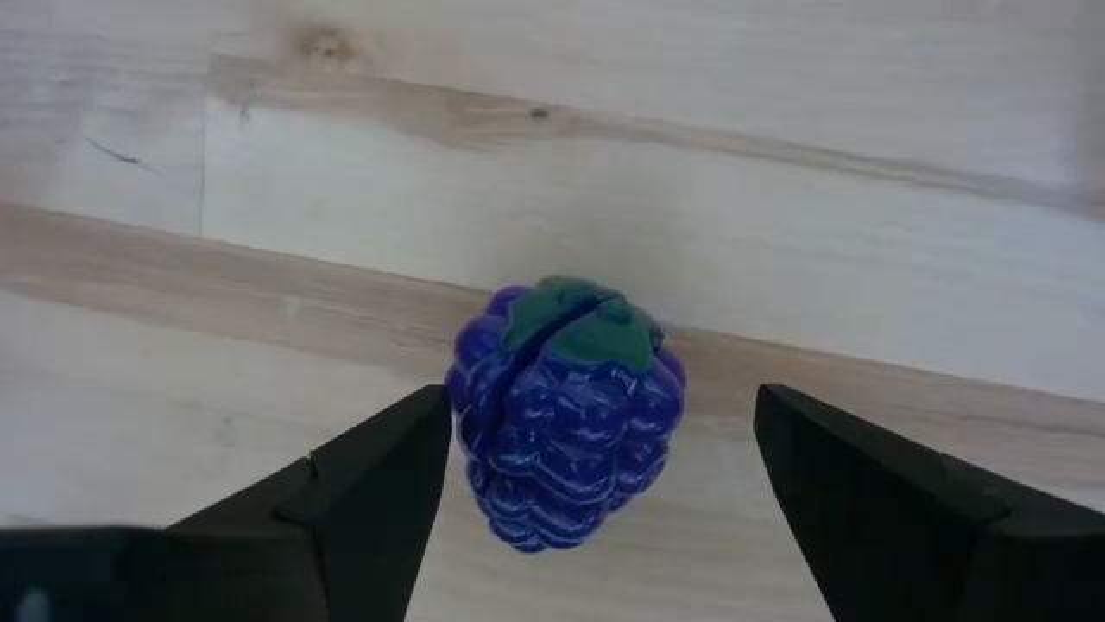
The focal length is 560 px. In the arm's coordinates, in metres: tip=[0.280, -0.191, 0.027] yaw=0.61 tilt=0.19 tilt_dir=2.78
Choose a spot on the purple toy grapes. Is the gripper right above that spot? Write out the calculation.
Purple toy grapes: pixel (567, 412)
Spot straight below the gripper: (608, 414)
Error right in the picture ≈ -0.007 m
Error up in the picture ≈ 0.002 m
Picture right, in the arm's axes = (cos(yaw), sin(yaw)) = (cos(0.61), sin(0.61)) = (0.820, 0.573)
Picture up, in the arm's axes = (-sin(yaw), cos(yaw)) = (-0.573, 0.820)
Move = error right * picture right + error up * picture up = -0.007 * (0.820, 0.573) + 0.002 * (-0.573, 0.820) = (-0.007, -0.002) m
Target = tip + move = (0.280, -0.191) + (-0.007, -0.002) = (0.273, -0.193) m
Distance to move = sqrt((-0.007)^2 + (-0.002)^2) = 0.007 m
Lined up (within 0.02 m)? 0.007 < 0.02, so yes
